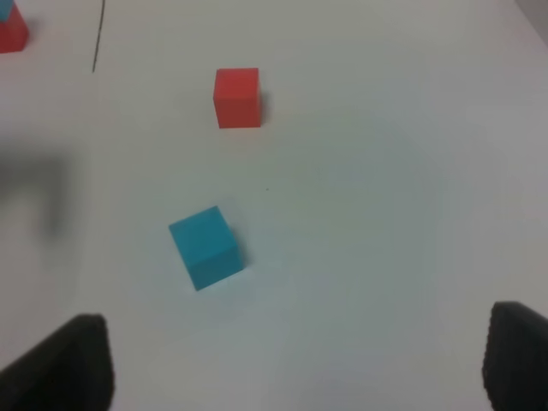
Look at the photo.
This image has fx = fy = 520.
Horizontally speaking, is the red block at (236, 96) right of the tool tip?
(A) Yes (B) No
B
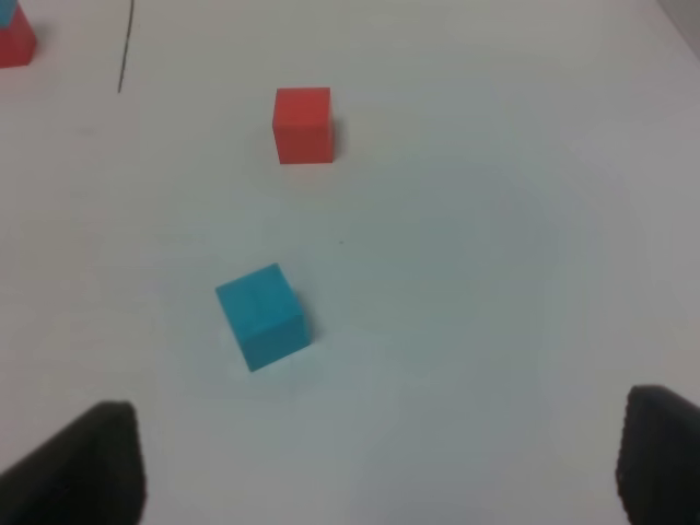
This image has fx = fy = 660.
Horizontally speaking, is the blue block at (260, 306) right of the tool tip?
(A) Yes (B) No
B
